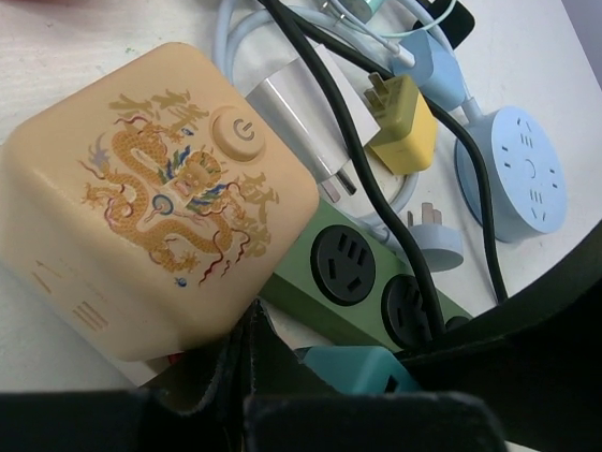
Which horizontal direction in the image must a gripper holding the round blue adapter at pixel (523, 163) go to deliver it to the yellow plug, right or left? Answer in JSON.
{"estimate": "left"}

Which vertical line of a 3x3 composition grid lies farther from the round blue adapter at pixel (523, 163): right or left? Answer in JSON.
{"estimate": "left"}

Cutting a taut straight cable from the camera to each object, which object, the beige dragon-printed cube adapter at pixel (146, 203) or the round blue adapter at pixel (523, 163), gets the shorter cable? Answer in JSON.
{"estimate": "the beige dragon-printed cube adapter"}

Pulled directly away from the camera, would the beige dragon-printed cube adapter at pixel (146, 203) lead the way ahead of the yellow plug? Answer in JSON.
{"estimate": "no"}

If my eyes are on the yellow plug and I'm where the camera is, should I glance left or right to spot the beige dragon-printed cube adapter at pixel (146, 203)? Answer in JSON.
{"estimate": "left"}

